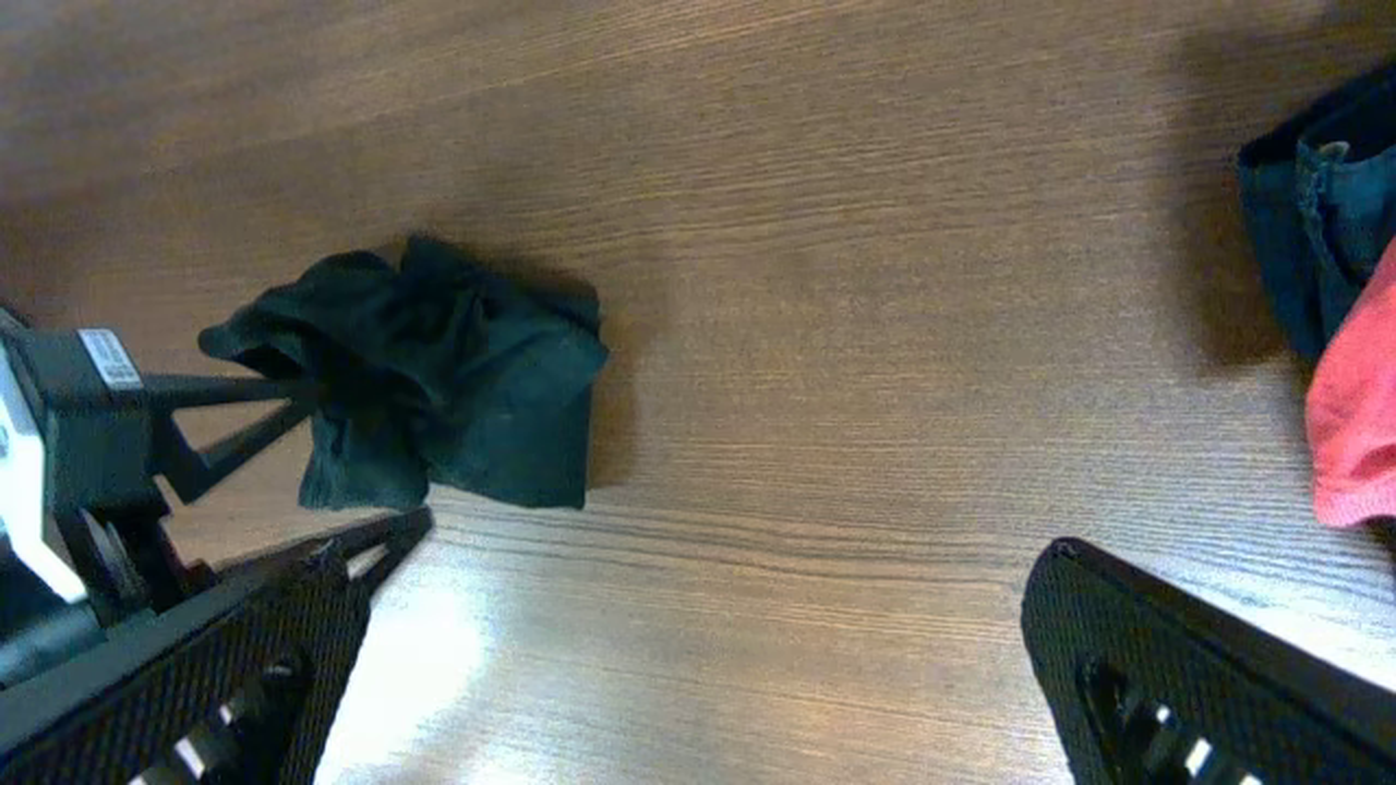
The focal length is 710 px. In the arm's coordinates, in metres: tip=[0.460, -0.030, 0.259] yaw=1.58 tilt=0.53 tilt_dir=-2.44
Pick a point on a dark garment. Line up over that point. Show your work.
Dark garment: at (452, 358)
Where the gripper would land: (885, 446)
Error right in the image: about -0.213 m
Error up in the image: about 0.042 m
Image right, in the arm's axes = (cos(yaw), sin(yaw)) = (cos(1.58), sin(1.58)) = (-0.009, 1.000)
Image up, in the arm's axes = (-sin(yaw), cos(yaw)) = (-1.000, -0.009)
Move = error right * image right + error up * image up = -0.213 * (-0.009, 1.000) + 0.042 * (-1.000, -0.009) = (-0.040, -0.213) m
Goal = tip + move = (0.460, -0.030) + (-0.040, -0.213) = (0.420, -0.243) m
Length of the move = sqrt((-0.040)^2 + (-0.213)^2) = 0.217 m
Lined up before the move (within 0.02 m)? 0.217 >= 0.02, so no
